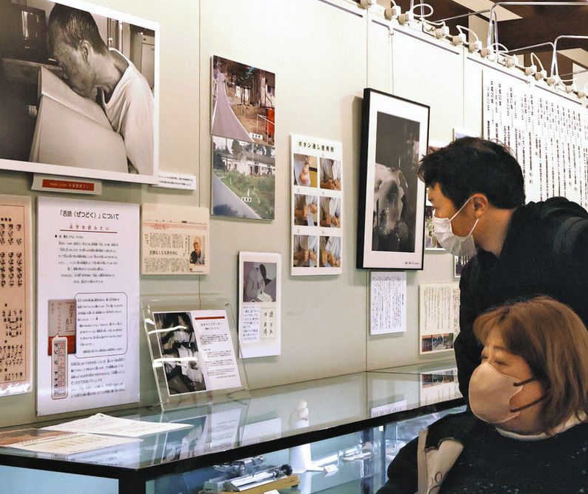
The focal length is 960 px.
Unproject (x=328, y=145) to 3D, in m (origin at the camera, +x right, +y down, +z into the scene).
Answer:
(0.13, -0.37, 3.54)

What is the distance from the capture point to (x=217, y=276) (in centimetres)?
303

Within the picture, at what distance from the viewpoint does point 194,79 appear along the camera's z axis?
2.95m

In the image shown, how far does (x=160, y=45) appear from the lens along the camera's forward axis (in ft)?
9.21

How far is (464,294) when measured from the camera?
7.26 ft

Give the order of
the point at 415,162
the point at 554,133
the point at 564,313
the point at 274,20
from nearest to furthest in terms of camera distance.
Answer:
the point at 564,313 → the point at 274,20 → the point at 415,162 → the point at 554,133

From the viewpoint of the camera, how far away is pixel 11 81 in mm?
2340

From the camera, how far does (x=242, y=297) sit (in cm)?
310

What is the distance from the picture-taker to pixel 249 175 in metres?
3.14

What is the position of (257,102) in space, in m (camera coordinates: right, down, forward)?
(-0.12, -0.48, 3.18)

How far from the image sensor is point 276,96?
3287mm

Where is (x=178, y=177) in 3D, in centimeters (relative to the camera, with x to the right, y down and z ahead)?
(-34, -20, 285)

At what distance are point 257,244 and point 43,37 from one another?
1.05 metres

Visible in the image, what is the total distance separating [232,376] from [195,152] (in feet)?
2.29

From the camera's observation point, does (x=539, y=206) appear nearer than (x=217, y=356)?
Yes

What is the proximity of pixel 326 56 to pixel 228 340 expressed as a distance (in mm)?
1193

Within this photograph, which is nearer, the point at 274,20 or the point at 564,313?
the point at 564,313

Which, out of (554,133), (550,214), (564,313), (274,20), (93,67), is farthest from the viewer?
(554,133)

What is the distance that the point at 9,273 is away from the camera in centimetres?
234

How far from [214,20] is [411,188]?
1306 millimetres

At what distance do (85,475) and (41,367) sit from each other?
2.17 feet

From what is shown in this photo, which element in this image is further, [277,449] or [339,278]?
[339,278]

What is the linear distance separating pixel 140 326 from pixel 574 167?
3354mm
